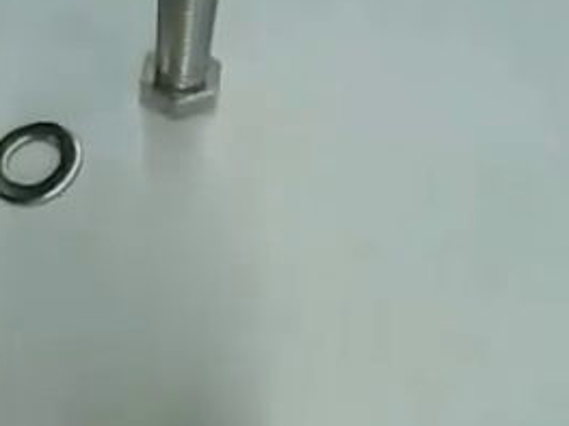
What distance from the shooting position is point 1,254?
0.13 metres

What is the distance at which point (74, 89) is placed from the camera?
0.17m

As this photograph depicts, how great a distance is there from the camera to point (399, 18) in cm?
24.8

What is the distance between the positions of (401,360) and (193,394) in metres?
0.07

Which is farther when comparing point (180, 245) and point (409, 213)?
point (409, 213)

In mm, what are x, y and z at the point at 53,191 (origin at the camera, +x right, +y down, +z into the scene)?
(-79, -11, 147)

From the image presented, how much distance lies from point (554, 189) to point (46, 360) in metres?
0.25

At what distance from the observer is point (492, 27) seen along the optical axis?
0.28 m

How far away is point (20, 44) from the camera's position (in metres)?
0.18

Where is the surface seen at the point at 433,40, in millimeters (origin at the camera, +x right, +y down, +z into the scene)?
(90, -105, 248)

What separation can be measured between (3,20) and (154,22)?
75 millimetres

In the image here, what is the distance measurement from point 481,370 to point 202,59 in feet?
0.51

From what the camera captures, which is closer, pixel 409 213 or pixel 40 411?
pixel 40 411

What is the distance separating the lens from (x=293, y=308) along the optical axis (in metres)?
0.15

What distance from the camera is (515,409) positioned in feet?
0.52

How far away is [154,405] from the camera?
12.5 cm

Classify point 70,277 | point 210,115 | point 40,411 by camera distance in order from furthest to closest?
point 210,115 > point 70,277 > point 40,411

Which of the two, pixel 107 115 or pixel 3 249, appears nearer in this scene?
pixel 3 249

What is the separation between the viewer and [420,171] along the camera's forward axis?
195mm

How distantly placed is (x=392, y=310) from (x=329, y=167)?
0.194 feet

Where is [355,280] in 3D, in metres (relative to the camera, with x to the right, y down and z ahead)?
(0.026, 0.023, 0.162)

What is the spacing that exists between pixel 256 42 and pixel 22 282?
0.15 metres

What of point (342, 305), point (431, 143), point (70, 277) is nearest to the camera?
point (70, 277)
